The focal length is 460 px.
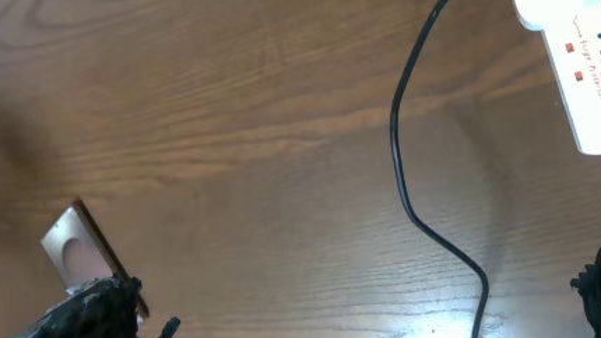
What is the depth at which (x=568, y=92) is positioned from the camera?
31.8 cm

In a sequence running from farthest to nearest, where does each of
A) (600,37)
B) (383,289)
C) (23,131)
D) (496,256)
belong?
(23,131)
(383,289)
(496,256)
(600,37)

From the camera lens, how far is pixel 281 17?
0.44 meters

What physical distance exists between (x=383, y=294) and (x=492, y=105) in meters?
0.19

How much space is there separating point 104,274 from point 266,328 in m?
0.21

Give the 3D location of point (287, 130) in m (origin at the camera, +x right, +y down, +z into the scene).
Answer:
(-0.012, -0.038, 0.445)

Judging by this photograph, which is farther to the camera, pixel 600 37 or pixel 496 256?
pixel 496 256

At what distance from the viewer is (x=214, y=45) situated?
47.6 cm

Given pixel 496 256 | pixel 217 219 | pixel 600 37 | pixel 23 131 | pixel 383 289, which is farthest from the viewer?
pixel 23 131

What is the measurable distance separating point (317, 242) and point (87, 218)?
0.970ft

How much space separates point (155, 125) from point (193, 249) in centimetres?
14.2

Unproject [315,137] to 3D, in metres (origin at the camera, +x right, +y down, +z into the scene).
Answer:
(0.015, -0.030, 0.432)

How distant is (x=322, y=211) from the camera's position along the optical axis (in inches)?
17.07

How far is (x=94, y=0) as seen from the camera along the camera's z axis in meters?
0.55

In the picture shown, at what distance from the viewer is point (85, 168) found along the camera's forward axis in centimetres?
56.3

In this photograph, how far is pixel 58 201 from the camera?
587 mm

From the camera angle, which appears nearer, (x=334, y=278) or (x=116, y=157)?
(x=334, y=278)

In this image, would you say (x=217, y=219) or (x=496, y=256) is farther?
(x=217, y=219)

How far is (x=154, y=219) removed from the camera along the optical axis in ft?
1.72

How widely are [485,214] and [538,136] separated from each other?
0.253ft

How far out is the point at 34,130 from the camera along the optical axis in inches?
23.60

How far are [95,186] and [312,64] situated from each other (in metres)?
0.31

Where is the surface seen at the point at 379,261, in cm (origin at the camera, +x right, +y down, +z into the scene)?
(7.2, 8.4, 41.2)
